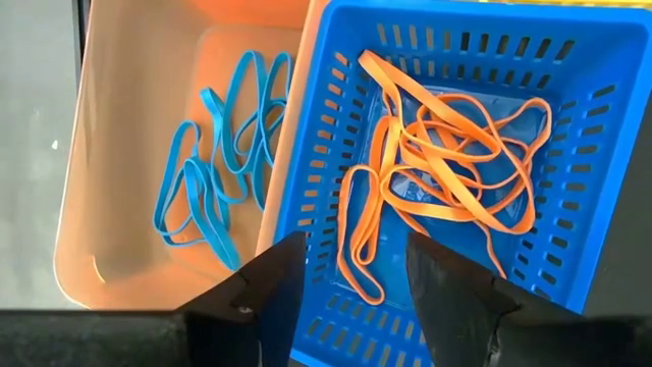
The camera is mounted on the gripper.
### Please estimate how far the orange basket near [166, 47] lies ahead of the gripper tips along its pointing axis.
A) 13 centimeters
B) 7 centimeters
A

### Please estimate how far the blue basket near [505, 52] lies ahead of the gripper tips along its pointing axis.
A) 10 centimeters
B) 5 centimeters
B

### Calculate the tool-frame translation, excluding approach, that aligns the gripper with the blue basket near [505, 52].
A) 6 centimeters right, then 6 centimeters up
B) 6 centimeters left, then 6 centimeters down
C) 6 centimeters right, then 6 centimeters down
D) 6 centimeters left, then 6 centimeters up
A

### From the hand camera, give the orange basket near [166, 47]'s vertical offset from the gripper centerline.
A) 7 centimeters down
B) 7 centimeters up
B

